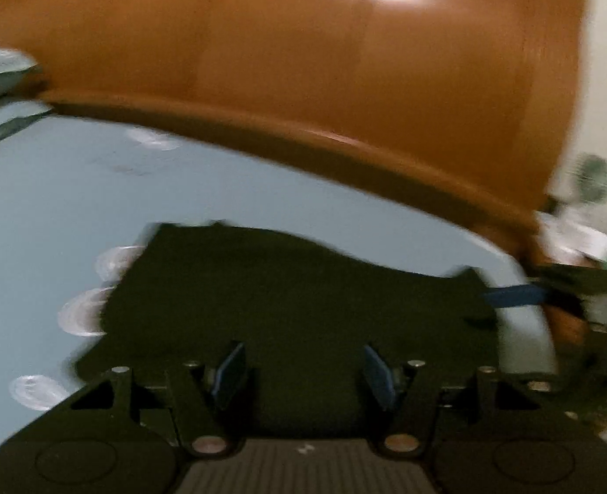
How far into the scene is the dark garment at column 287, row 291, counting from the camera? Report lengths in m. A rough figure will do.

~0.24 metres

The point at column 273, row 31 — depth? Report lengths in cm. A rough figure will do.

~42 centimetres

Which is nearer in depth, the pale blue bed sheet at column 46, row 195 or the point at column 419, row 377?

the point at column 419, row 377

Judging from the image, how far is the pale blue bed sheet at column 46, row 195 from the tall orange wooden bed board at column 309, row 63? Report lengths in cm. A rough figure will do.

~42 centimetres

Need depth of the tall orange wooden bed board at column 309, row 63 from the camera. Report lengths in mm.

~436 millimetres

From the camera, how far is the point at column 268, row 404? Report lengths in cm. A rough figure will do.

~17 centimetres

